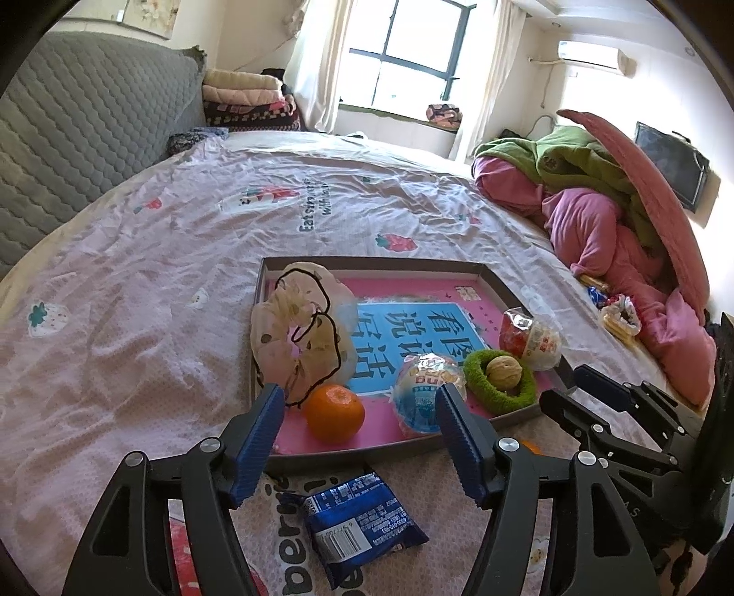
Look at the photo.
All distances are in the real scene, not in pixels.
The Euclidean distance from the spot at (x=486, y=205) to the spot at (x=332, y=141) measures 91.3 centimetres.
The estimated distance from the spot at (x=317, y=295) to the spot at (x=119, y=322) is 21.3 centimetres.
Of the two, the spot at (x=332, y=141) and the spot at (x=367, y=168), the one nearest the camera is the spot at (x=367, y=168).
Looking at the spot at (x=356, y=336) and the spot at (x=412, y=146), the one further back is the spot at (x=412, y=146).
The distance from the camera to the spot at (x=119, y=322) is 20.8 centimetres.
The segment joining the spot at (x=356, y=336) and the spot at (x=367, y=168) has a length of 65.9 centimetres.
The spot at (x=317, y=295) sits 21.7 centimetres from the camera.
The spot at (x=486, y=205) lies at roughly 69.0 centimetres from the camera.
